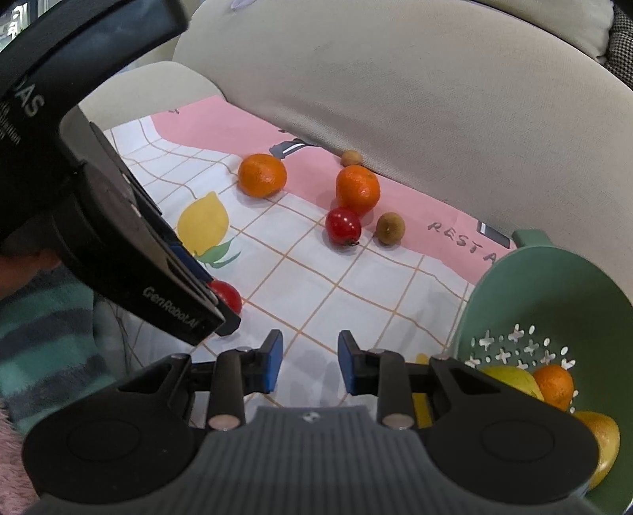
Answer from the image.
From the camera, how far is the green colander at column 554, row 301?
[1] 14 cm [2] 5 cm [3] 8 cm
1
Which is farther out, the spot at pixel column 419, row 245 or the spot at pixel column 122, row 390?
[1] the spot at pixel column 122, row 390 [2] the spot at pixel column 419, row 245
2
Where along the depth axis is the spot at pixel column 226, row 279, counting from the camera?
[1] 10 cm [2] 21 cm
2
